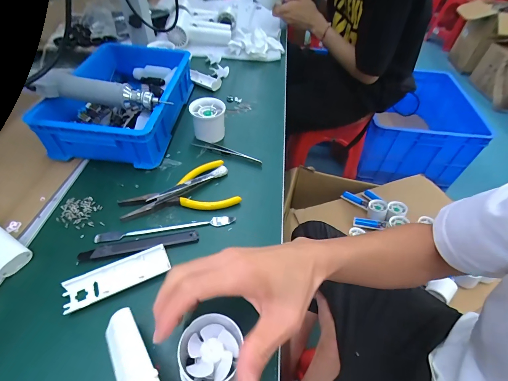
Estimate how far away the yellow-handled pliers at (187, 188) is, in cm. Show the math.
Edge pixels: (119, 218), (225, 175)
Actual size across the line of sight ≈ 15.6 cm
Size in the image = √((225 − 119)² + (218 − 175)²) = 114 px
Focal length ≈ 270 px
Distance = focal length × actual size ÷ size in the image = 270 × 15.6 ÷ 114 = 36.9 cm
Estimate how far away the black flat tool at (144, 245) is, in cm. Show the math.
Edge pixels: (77, 256), (198, 234)
Actual size across the line of sight ≈ 14.4 cm
Size in the image = √((198 − 77)² + (256 − 234)²) = 123 px
Distance = focal length × actual size ÷ size in the image = 270 × 14.4 ÷ 123 = 31.6 cm
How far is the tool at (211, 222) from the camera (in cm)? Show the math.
Edge pixels: (94, 238), (235, 219)
Actual size across the line of sight ≈ 17.7 cm
Size in the image = √((235 − 94)² + (238 − 219)²) = 142 px
Distance = focal length × actual size ÷ size in the image = 270 × 17.7 ÷ 142 = 33.7 cm
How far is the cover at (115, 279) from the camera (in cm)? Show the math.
Edge pixels: (64, 297), (167, 254)
Actual size across the line of sight ≈ 11.9 cm
Size in the image = √((167 − 64)² + (297 − 254)²) = 112 px
Distance = focal length × actual size ÷ size in the image = 270 × 11.9 ÷ 112 = 28.7 cm
